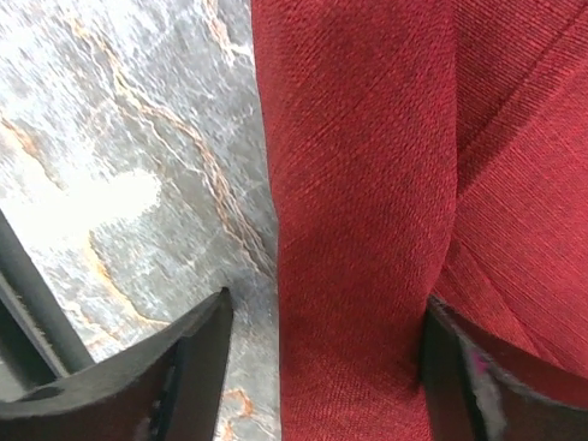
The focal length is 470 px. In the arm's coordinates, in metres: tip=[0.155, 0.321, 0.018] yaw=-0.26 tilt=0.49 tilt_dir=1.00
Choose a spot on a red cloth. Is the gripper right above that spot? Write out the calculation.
Red cloth: pixel (541, 77)
Where the gripper would land: (321, 303)
Gap right in the image ≈ 0.064 m
Gap up in the image ≈ 0.068 m
Image right, in the arm's axes = (cos(yaw), sin(yaw)) = (cos(-0.26), sin(-0.26)) = (0.966, -0.257)
Image up, in the arm's axes = (-sin(yaw), cos(yaw)) = (0.257, 0.966)
Move = gap right × image right + gap up × image up = 0.064 × (0.966, -0.257) + 0.068 × (0.257, 0.966) = (0.079, 0.049) m
Goal = tip + move = (0.155, 0.321) + (0.079, 0.049) = (0.234, 0.370) m
Length of the move = √(0.079² + 0.049²) = 0.093 m
Lined up (within 0.02 m)? 0.093 ≥ 0.02, so no
